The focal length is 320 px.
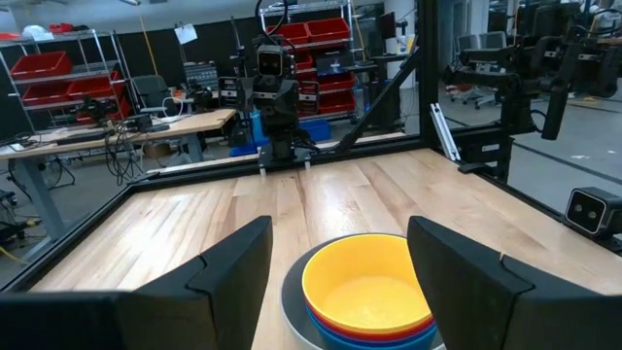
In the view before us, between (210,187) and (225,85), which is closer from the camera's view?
(225,85)

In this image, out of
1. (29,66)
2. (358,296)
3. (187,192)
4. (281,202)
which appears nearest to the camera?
(358,296)

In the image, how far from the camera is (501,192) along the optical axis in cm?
53.3

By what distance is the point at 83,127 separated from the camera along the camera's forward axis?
2.37 metres

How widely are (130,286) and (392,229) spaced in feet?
1.21

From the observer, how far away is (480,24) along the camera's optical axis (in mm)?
4470

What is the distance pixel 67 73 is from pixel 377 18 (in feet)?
13.08

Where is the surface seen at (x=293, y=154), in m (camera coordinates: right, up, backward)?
(-0.049, 0.059, -0.780)

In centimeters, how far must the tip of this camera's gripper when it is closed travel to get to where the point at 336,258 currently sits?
21.1

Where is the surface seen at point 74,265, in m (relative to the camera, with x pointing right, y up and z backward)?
(-0.369, -0.136, -0.480)

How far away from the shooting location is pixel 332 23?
3.93 meters

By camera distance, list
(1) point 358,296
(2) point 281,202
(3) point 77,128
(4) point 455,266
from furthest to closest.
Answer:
(3) point 77,128 > (2) point 281,202 > (1) point 358,296 > (4) point 455,266

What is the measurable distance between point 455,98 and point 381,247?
5145mm

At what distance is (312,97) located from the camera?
1.943 ft

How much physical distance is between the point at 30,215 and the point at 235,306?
3670mm

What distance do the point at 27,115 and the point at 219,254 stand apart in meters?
5.58

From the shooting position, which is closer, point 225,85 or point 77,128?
point 225,85

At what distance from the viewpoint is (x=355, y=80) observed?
3949mm

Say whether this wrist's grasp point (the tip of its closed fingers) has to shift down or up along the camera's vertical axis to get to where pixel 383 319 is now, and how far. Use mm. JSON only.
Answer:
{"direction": "down", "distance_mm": 95}

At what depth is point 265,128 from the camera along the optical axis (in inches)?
29.25

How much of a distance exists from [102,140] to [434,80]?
199.9cm

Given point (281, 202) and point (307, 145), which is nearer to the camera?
point (281, 202)

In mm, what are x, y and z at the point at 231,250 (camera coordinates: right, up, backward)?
(-20, -18, -77)

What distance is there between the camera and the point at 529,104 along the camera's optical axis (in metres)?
0.79

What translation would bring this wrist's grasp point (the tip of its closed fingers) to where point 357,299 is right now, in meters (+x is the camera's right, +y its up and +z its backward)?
(0.029, -0.090, -0.171)

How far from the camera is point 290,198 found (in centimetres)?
61.1

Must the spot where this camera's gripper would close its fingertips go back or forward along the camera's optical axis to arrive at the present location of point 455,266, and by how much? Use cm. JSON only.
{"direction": "back", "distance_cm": 3.2}
